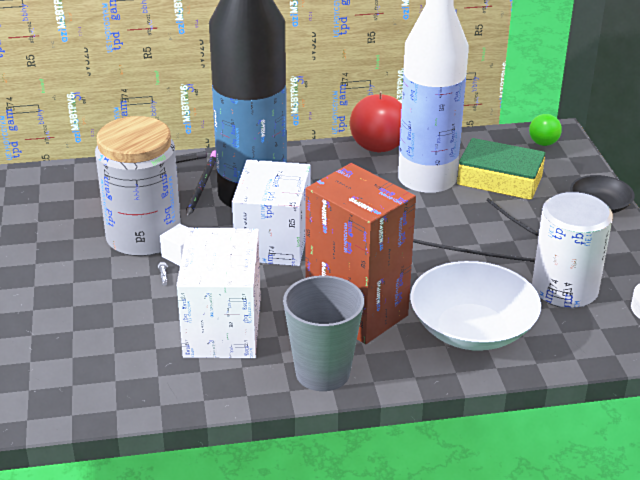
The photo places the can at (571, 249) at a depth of 1.2 meters.
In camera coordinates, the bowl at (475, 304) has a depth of 1.3 meters.
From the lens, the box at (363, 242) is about 1.1 meters away.
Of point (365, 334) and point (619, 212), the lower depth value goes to point (365, 334).
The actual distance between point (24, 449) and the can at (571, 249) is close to 0.6 meters.
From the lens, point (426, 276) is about 1.3 meters away.
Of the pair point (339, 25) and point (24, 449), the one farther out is point (339, 25).
